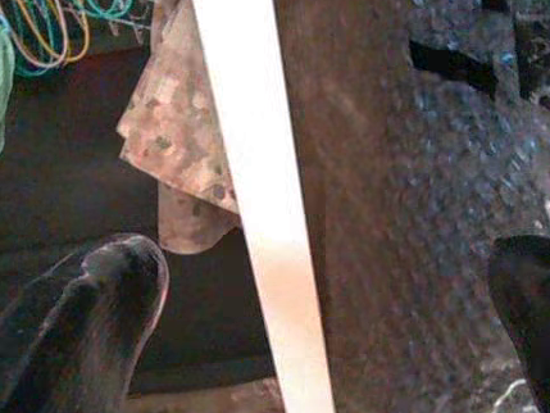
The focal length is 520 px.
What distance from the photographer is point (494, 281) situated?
9.8 centimetres

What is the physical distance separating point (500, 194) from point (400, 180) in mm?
33

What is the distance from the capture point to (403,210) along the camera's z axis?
0.577ft

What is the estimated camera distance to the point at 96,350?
2.91 inches

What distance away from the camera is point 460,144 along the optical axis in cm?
15.3

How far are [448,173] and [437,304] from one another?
52 millimetres

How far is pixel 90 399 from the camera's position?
72mm

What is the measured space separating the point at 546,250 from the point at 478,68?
2.93 inches

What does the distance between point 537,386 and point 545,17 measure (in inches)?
3.47

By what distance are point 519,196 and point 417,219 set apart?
36 millimetres

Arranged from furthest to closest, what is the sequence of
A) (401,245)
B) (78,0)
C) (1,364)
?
(78,0) > (401,245) > (1,364)

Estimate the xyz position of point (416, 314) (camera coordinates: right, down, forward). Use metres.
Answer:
(0.052, 0.040, 0.191)

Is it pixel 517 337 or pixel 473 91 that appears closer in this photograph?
pixel 517 337

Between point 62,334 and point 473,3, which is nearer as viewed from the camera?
point 62,334

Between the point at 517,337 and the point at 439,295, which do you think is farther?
the point at 439,295

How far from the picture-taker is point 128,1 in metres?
0.682

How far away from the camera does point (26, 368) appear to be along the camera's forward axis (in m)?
0.062

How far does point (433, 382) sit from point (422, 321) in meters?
0.028

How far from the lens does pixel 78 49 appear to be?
28.17 inches

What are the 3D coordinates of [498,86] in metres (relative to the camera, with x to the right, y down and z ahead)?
(0.061, -0.033, 0.139)

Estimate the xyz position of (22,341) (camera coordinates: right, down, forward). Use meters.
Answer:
(-0.031, 0.017, 0.065)

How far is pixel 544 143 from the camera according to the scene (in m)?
0.136

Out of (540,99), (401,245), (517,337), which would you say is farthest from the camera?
(401,245)
